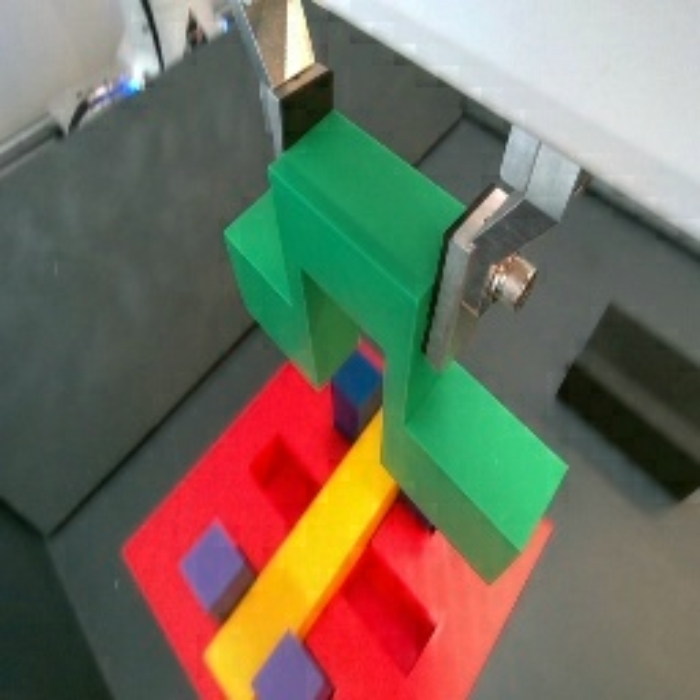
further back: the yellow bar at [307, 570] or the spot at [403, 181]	yellow bar at [307, 570]
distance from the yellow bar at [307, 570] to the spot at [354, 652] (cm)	5.3
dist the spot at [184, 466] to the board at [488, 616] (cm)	28.1
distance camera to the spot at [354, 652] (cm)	28.5
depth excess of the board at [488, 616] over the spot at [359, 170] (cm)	14.6
